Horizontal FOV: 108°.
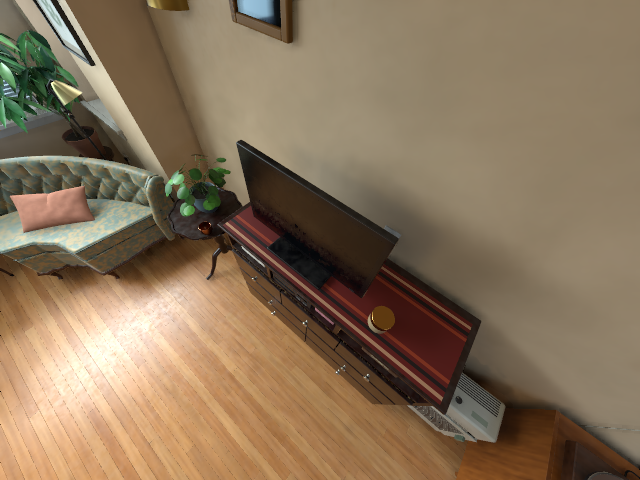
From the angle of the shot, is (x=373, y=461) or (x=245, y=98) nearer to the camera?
(x=245, y=98)

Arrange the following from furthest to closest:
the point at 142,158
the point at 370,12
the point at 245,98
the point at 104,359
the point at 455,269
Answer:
1. the point at 142,158
2. the point at 104,359
3. the point at 245,98
4. the point at 455,269
5. the point at 370,12

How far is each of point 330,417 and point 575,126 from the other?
6.264 ft

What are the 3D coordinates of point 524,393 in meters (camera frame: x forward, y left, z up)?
(1.235, -1.076, -0.808)

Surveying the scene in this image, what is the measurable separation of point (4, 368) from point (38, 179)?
1.360 metres

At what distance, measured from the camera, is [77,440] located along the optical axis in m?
1.459

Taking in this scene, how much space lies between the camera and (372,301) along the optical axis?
107.0 cm

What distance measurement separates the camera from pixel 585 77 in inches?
18.90

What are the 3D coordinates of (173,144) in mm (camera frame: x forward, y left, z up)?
(1743, 1089, 710)

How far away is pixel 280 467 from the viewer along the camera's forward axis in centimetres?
146.1

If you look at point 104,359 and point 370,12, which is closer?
point 370,12

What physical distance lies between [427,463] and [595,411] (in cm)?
100.8

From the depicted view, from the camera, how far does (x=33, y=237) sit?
1672mm

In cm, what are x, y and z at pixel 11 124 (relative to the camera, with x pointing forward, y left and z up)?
(180.6, 237.6, 89.0)

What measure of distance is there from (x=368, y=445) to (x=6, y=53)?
3495 millimetres

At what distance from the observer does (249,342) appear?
185.0 centimetres

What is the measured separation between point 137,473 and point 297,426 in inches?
37.98

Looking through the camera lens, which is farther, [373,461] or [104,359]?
[104,359]

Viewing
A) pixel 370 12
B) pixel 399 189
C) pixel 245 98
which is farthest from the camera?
pixel 245 98

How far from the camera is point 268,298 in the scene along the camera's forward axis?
1.625 metres

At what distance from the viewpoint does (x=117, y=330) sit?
5.992 ft

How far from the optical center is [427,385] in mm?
897

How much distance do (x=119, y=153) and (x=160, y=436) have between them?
2.678 meters
